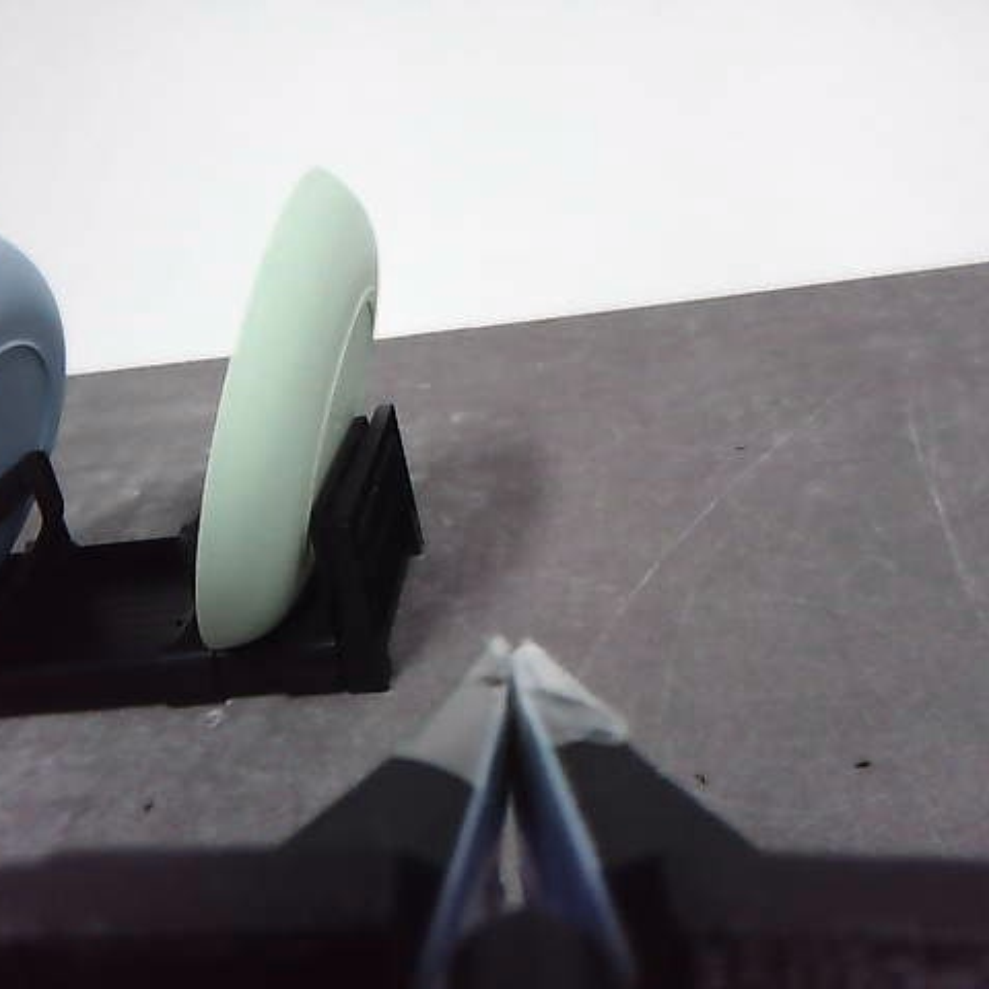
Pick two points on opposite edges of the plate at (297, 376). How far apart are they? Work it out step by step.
Physical size ≈ 17.9 cm
Edges: (214, 648), (355, 198)
Size in pixels = √((355 − 214)² + (648 − 198)²) = 472 px
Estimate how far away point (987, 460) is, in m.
0.469
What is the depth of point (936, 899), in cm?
5.5
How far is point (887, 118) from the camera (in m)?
0.702
